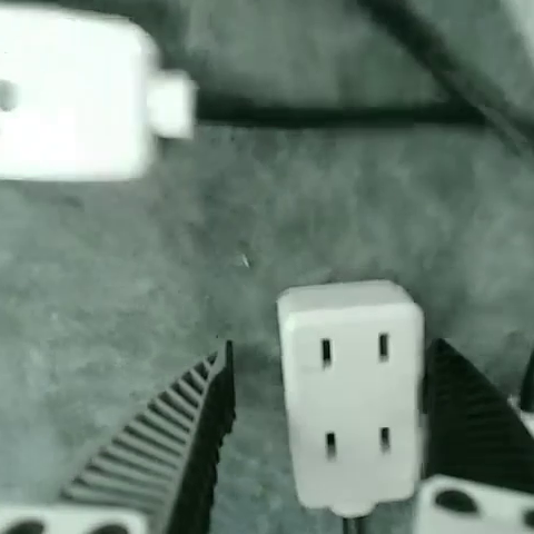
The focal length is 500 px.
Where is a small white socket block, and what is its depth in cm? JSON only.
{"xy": [352, 336], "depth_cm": 10.6}
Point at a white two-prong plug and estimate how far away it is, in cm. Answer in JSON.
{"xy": [50, 94], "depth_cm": 9.0}
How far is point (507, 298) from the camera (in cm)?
12.9
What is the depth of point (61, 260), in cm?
11.5
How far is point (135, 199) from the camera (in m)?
0.11
